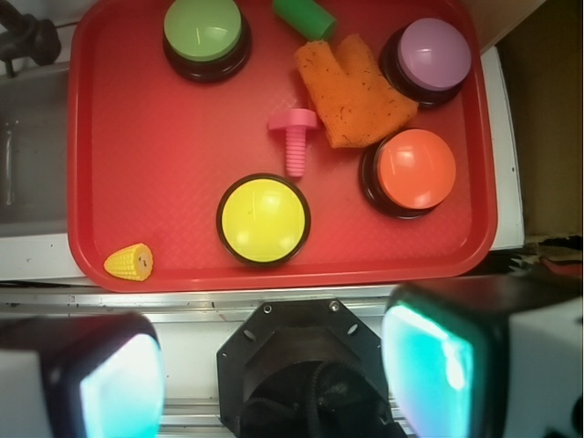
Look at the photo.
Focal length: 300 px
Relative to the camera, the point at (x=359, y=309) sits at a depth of 284mm.
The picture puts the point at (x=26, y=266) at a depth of 286mm.
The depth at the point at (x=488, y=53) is 312mm.
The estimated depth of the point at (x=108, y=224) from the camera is 286mm.
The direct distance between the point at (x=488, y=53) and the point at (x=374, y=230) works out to 244mm.
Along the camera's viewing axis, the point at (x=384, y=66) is 286mm out.
